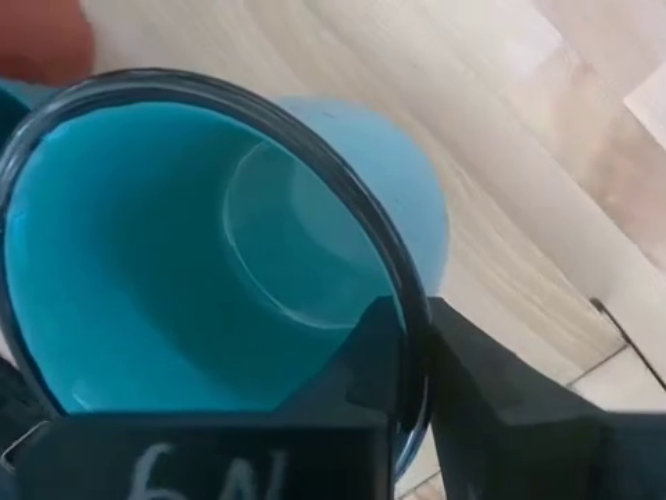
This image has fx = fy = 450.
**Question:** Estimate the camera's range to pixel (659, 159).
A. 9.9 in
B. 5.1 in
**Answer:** A.

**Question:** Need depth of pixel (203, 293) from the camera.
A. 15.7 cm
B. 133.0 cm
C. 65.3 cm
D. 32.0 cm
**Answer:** A.

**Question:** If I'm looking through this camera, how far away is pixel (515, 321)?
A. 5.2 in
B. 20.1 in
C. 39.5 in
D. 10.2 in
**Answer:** D.

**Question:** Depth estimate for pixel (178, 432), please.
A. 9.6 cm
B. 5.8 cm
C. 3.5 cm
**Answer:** C.

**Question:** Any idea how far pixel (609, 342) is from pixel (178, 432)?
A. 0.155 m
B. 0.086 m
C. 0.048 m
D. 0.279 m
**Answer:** D.

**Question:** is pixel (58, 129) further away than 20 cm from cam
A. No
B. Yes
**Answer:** A.

